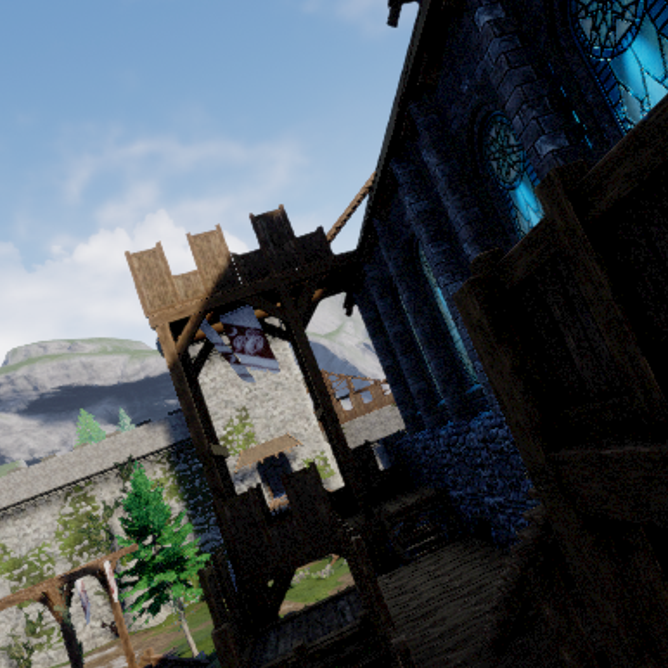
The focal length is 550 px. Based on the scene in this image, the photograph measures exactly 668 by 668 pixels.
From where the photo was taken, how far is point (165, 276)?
17.6 m

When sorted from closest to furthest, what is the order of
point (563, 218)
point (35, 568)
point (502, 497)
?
point (563, 218)
point (502, 497)
point (35, 568)

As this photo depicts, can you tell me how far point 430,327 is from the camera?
47.1 ft

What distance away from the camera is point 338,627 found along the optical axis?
1191 cm

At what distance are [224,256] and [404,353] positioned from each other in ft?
21.1

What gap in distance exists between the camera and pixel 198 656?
28556mm

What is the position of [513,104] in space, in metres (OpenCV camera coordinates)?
(2.34, -2.95, 7.00)

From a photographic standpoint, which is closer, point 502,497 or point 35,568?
point 502,497

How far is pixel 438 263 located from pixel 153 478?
152ft

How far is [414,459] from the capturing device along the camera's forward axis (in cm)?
1943

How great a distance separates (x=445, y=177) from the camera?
32.2ft

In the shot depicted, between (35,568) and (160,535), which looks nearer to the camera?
(160,535)

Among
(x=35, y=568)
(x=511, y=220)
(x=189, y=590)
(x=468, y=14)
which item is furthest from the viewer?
(x=35, y=568)

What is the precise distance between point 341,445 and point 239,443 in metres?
34.6

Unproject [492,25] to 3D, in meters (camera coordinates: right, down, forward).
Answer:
(2.06, -3.97, 7.00)

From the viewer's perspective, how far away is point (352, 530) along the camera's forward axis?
27.9 ft

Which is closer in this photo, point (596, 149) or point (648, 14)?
point (648, 14)

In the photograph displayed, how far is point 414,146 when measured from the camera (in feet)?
38.3

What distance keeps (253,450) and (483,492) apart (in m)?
38.8

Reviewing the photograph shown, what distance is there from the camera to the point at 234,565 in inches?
619

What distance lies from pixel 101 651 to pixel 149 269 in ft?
130

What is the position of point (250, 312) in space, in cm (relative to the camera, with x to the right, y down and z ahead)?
(-267, -68, 1841)

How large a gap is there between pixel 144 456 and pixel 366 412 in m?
20.4
